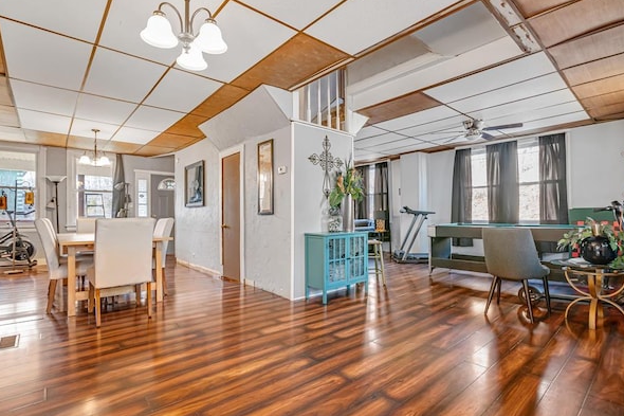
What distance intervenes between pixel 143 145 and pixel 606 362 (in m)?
7.90

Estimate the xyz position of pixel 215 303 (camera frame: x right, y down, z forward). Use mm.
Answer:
(-1215, 1197, 4046)

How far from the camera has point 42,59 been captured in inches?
126

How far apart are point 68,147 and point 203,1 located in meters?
6.90

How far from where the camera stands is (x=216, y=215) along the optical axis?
239 inches

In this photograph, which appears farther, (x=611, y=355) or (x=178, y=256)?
(x=178, y=256)

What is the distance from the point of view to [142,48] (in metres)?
2.98

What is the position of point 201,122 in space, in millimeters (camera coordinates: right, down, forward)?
(-1814, -1402, 5321)

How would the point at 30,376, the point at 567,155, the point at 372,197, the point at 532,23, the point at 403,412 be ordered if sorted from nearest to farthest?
the point at 403,412 → the point at 30,376 → the point at 532,23 → the point at 567,155 → the point at 372,197

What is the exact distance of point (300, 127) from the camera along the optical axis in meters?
4.33

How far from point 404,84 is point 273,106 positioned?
5.40ft

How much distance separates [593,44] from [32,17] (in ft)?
15.3

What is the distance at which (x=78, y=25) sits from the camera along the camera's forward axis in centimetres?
263

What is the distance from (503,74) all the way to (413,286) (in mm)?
3040

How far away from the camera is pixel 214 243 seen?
613 cm

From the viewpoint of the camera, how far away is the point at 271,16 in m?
2.50

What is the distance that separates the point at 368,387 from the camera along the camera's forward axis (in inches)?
79.7

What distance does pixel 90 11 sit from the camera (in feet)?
8.04

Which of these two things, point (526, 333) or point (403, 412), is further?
point (526, 333)

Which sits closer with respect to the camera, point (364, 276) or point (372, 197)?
point (364, 276)

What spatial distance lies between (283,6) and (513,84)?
300cm

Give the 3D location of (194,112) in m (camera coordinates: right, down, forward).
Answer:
(-1.76, -1.42, 4.85)

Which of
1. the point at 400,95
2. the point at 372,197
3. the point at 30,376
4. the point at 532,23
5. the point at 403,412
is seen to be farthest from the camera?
the point at 372,197
